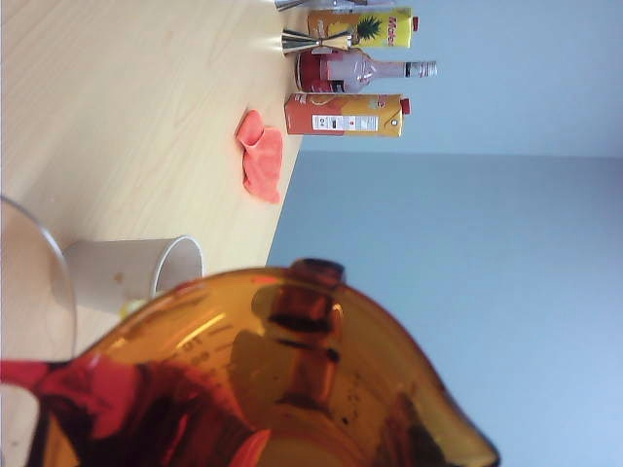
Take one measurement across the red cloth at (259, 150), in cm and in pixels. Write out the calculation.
Real size ≈ 13.5 cm
Edge pixels: (259, 114), (259, 197)
Size in the image = 197 − 114 = 83 px
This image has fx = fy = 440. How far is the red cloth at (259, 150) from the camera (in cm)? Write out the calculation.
Depth = focal length × real size ÷ size in the image = 440 × 13.5 ÷ 83 = 71.6 cm
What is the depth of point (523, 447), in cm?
150.5
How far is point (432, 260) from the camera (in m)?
2.006
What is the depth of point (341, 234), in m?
2.163
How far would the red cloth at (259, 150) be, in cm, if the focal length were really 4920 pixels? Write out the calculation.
Depth = focal length × real size ÷ size in the image = 4920 × 13.5 ÷ 83 = 800.2 cm
